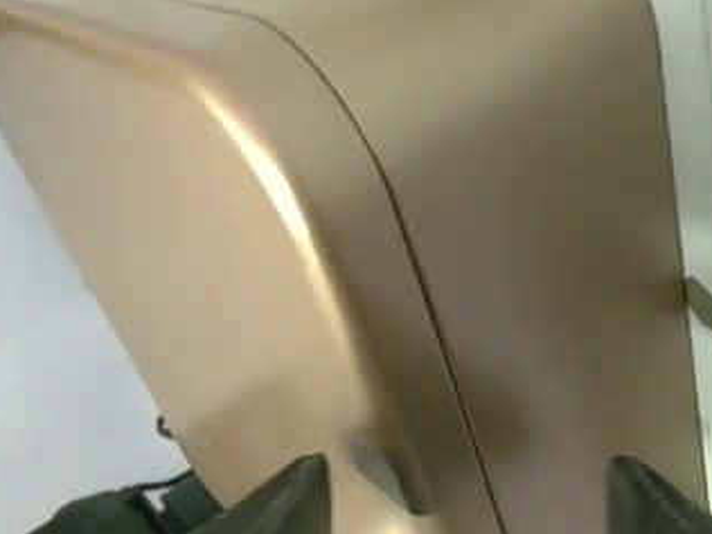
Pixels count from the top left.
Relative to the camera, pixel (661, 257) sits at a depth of 14.7 centimeters.
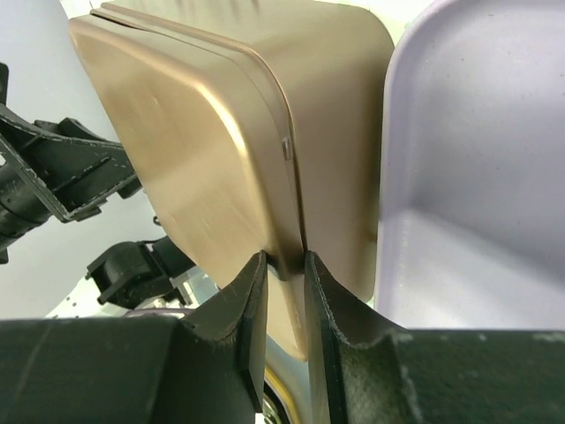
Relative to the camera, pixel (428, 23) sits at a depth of 10.4 centimeters.
